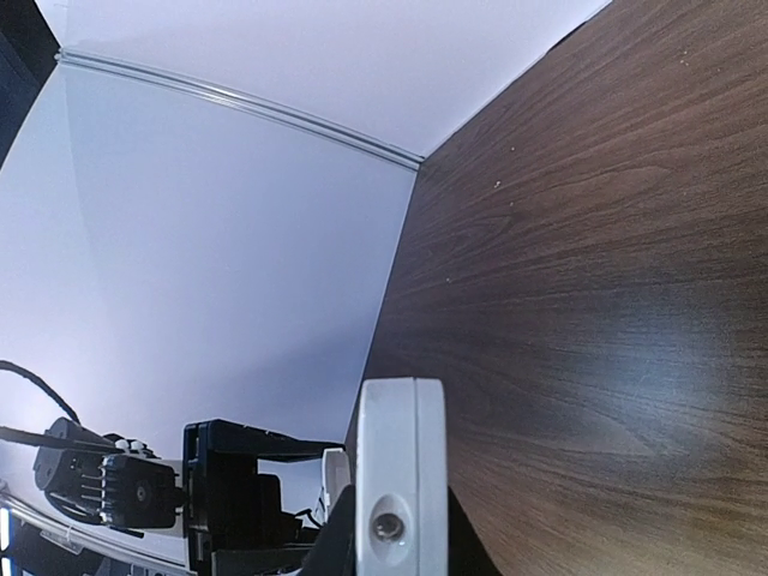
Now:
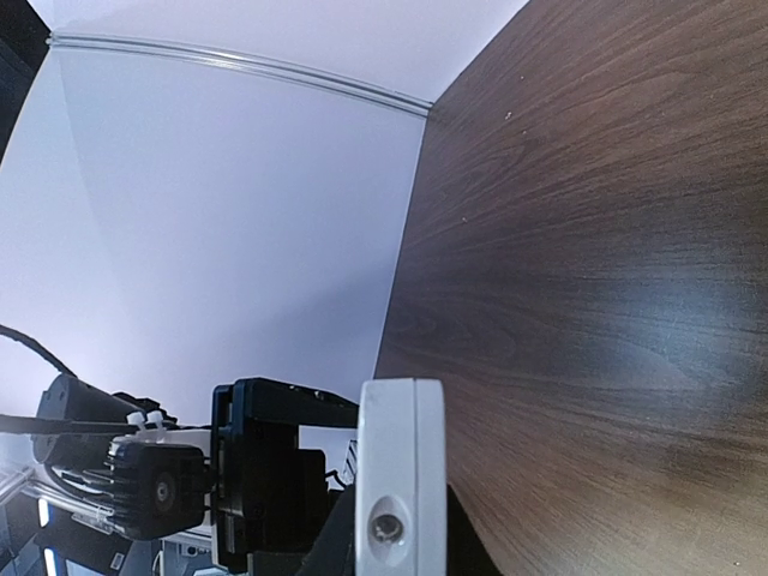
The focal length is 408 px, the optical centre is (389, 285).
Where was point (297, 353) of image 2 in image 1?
[276, 393]
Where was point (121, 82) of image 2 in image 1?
[124, 107]
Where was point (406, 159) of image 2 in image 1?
[394, 210]
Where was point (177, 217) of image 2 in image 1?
[168, 250]
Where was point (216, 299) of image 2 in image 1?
[201, 334]
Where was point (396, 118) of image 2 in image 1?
[387, 169]
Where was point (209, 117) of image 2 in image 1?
[207, 153]
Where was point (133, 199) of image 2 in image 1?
[127, 227]
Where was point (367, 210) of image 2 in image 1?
[353, 259]
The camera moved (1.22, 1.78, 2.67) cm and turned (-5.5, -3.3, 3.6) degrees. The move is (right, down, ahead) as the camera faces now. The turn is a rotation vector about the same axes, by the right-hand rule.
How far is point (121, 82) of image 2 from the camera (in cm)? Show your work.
Same point in image 1: (124, 107)
Lens distortion: too large to triangulate
Depth ≈ 67.8 cm
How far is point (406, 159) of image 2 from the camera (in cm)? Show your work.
Same point in image 1: (394, 210)
Lens distortion: small
With the camera's turn undone = (394, 210) rotated by (5.5, 3.3, -3.6) degrees = (412, 168)
Disparity in y = 168 - 159 = 9 px, too small to triangulate
Depth ≈ 83.0 cm
